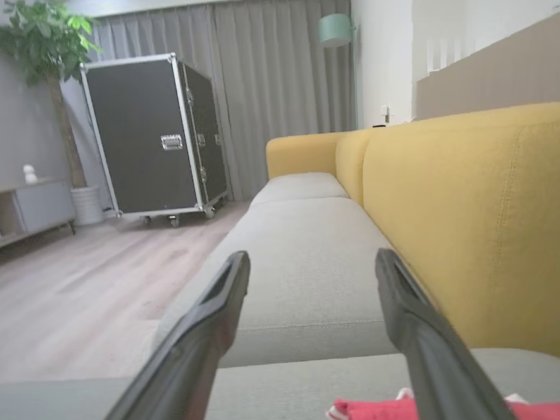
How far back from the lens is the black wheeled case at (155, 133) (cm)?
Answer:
256 cm.
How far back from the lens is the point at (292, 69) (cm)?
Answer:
348 cm.
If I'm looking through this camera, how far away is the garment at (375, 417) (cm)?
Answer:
20 cm.
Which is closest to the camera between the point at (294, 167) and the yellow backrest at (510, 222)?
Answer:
The yellow backrest at (510, 222).
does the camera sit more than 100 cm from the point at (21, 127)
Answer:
Yes.
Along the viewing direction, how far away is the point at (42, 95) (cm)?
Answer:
312 cm.
